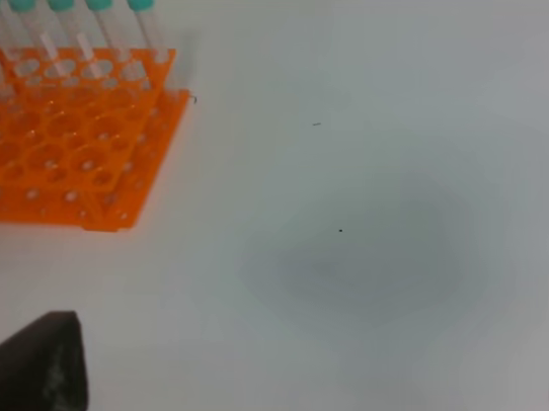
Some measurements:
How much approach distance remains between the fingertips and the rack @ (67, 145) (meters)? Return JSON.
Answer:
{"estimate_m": 0.38}
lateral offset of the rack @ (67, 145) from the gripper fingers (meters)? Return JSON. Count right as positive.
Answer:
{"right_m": -0.19}
